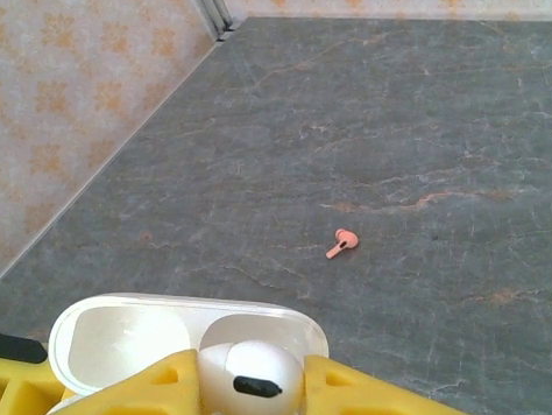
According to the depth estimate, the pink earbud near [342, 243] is 42.1 centimeters from the camera.
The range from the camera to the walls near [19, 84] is 62.8 centimeters.
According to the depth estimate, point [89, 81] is 70.5 centimeters from the camera.
